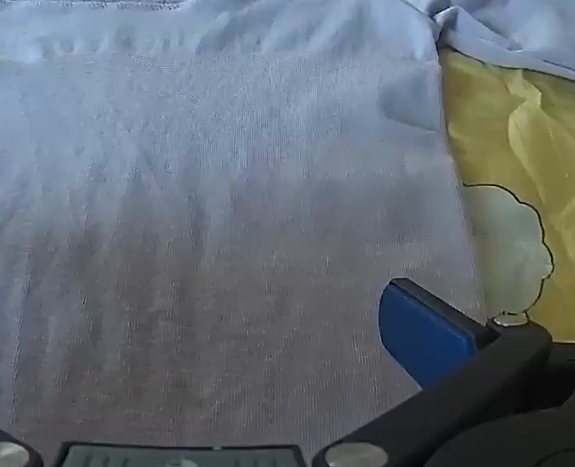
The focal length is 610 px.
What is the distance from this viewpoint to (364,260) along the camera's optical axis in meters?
0.193

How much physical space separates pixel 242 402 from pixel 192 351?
22 millimetres

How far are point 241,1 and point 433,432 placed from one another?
24.8cm

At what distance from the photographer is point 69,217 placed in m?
0.204

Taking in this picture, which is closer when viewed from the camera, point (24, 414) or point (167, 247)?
point (24, 414)

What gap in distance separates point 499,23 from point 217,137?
0.136 m

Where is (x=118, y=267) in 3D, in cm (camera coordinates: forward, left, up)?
(19.2, 5.4, -1.2)

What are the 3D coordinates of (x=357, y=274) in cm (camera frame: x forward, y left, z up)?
(19.1, -2.2, -1.3)

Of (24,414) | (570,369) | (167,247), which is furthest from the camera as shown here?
(167,247)

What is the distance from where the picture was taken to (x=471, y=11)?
24.9 cm

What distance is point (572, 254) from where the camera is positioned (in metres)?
0.193

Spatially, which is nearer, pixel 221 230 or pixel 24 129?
pixel 221 230

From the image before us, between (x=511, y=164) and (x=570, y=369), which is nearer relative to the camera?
(x=570, y=369)

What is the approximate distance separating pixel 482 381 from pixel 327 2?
0.736 ft

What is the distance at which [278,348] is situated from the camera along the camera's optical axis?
17.6 centimetres

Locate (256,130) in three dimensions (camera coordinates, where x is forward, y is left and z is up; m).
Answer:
(0.228, 0.011, 0.039)

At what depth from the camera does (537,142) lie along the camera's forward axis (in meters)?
0.222

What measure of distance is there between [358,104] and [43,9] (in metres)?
0.171

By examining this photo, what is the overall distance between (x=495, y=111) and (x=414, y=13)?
0.054m

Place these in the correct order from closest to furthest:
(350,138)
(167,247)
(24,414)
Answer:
(24,414) → (167,247) → (350,138)

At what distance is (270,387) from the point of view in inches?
6.64

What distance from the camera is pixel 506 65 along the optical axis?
240 millimetres

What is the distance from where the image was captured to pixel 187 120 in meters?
0.232
